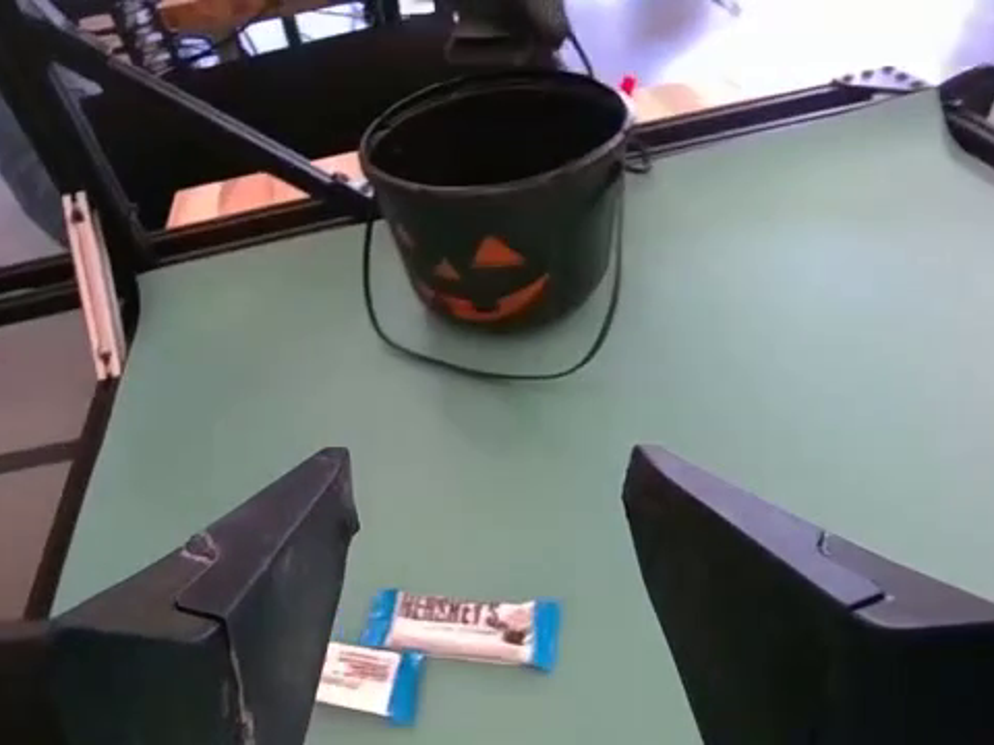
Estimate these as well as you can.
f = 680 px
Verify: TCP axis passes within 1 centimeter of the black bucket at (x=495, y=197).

no

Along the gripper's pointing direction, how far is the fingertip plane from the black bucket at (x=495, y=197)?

The black bucket at (x=495, y=197) is 29.7 centimeters ahead.

